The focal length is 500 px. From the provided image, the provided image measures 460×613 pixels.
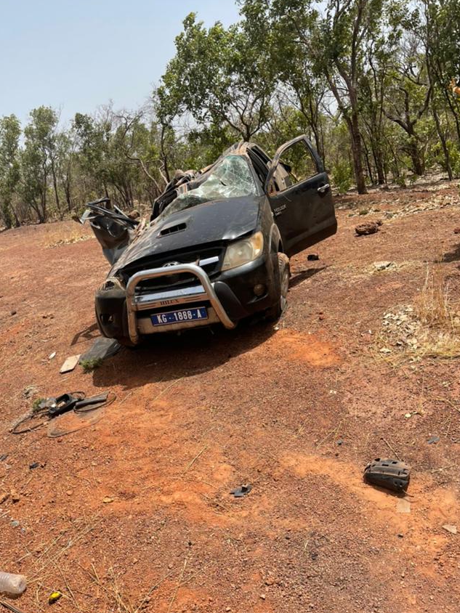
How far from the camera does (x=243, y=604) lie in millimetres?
2310

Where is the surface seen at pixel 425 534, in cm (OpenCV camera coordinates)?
(96, 111, 250)

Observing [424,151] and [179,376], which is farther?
[424,151]

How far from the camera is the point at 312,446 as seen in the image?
10.8 feet

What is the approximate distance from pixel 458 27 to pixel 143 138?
24669 millimetres

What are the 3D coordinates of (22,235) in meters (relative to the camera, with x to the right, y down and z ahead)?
(-11.36, -3.90, 26.86)

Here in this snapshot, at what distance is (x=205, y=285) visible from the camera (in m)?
4.38

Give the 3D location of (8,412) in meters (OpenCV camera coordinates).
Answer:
(-2.17, 1.04, 4.88)

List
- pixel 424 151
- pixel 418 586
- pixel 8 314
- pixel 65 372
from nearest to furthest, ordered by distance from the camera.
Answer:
pixel 418 586 < pixel 65 372 < pixel 8 314 < pixel 424 151

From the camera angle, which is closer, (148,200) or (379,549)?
(379,549)

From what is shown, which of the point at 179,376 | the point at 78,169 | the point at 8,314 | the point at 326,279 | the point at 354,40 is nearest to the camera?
the point at 179,376

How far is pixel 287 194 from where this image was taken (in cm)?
617

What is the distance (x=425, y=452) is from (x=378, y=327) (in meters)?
1.71

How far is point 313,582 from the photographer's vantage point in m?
2.35

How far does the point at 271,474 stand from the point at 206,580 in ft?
2.58

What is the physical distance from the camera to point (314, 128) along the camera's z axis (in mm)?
22048

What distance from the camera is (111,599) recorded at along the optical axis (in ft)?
8.02

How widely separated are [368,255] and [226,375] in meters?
3.98

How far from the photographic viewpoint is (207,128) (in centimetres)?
2023

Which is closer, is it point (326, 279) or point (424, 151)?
point (326, 279)

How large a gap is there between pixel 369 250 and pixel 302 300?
2.57 m

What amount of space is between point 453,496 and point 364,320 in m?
2.28

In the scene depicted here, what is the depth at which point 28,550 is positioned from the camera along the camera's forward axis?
2.88 m
